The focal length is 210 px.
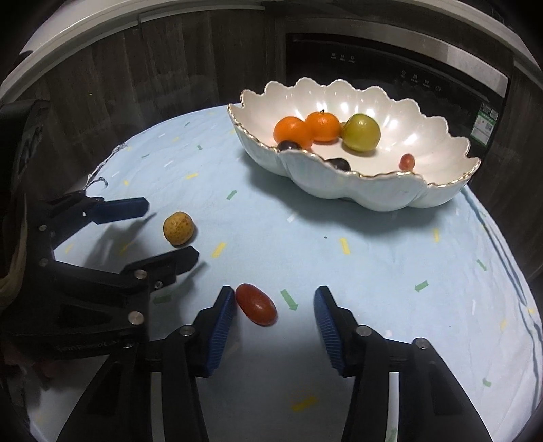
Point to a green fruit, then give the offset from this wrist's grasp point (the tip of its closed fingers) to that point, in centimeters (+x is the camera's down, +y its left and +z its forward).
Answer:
(360,132), offset (-14.9, -9.5, 6.6)

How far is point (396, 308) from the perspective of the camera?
0.118m

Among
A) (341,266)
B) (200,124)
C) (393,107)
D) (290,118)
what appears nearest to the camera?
(341,266)

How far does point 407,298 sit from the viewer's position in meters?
0.122

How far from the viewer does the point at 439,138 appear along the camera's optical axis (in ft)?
0.614

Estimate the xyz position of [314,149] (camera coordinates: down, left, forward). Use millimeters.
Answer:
(-100, -48, 228)

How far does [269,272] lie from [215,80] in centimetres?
54.9

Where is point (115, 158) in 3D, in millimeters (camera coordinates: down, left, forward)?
(-127, 263, 260)

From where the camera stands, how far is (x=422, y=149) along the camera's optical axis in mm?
212

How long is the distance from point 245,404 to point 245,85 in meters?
0.680

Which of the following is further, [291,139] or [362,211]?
[291,139]

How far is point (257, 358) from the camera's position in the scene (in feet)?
0.349

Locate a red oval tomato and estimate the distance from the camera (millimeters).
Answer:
(255, 303), 115 millimeters

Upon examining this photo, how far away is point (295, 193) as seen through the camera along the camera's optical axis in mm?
190

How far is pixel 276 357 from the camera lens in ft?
0.348

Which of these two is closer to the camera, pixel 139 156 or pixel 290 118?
pixel 290 118

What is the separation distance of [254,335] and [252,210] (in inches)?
4.09

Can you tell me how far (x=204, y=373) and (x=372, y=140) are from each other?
247mm

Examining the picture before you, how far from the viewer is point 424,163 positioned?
0.201 metres
